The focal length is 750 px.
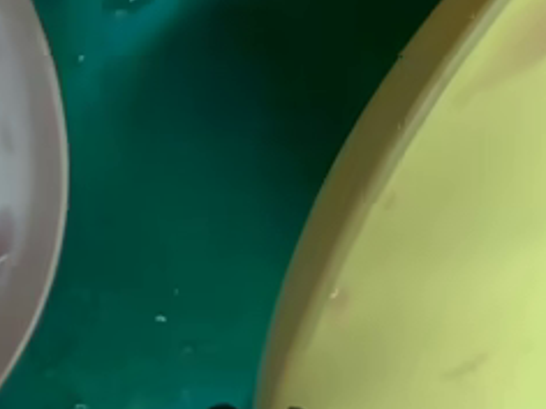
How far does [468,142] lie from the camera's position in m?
0.097

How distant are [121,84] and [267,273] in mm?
64

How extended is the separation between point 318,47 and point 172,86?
39 mm

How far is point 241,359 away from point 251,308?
0.58 inches

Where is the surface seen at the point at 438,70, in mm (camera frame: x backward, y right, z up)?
(-90, 20, 16)

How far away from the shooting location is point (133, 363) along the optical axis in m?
0.202

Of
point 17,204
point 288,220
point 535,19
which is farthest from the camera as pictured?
point 288,220

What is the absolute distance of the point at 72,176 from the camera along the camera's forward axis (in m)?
0.189

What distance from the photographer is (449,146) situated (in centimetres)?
9.7

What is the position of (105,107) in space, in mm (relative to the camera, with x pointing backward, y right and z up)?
(-187, -42, 24)

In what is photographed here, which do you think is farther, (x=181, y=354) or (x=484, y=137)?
(x=181, y=354)

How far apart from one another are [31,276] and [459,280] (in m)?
0.111

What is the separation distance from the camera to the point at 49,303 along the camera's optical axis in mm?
194

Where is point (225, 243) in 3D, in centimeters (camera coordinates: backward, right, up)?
(-20.1, -1.3, -1.0)

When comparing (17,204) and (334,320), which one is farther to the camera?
(17,204)

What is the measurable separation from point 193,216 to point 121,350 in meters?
0.041

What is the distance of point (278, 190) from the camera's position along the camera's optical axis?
20.1cm

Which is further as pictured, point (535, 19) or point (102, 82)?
point (102, 82)

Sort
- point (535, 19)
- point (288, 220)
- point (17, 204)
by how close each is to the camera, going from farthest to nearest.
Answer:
point (288, 220)
point (17, 204)
point (535, 19)

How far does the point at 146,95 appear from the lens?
0.619ft

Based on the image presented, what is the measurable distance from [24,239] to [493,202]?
12.0 centimetres

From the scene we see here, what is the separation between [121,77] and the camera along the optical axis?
186 millimetres

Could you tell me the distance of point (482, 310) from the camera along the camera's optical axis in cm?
10.6
